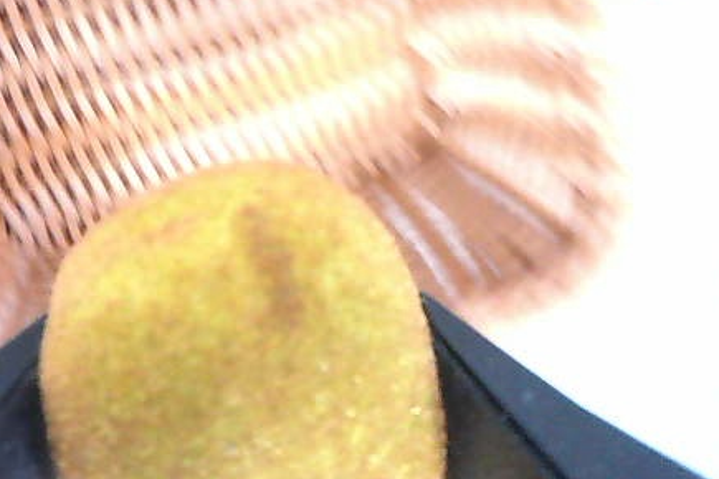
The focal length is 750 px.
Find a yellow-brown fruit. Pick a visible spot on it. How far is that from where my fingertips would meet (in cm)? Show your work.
Where the fingertips would meet: at (254, 319), depth: about 12.3 cm
Yellow-brown fruit: at (240, 354), depth: about 8.3 cm
Forward = object depth - fingertip depth = 8.3 - 12.3 = -4.0 cm
Right of the fingertips: about -0.2 cm
Down from the fingertips: about -0.6 cm
Total distance = sqrt(forward^2 + right^2 + down^2) = sqrt((-4.0)^2 + (-0.2)^2 + (-0.6)^2) = 4.0 cm
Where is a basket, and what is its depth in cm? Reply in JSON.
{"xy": [123, 56], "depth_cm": 20.5}
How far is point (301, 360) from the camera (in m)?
0.084
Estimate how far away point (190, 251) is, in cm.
8.7
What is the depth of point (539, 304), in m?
0.173
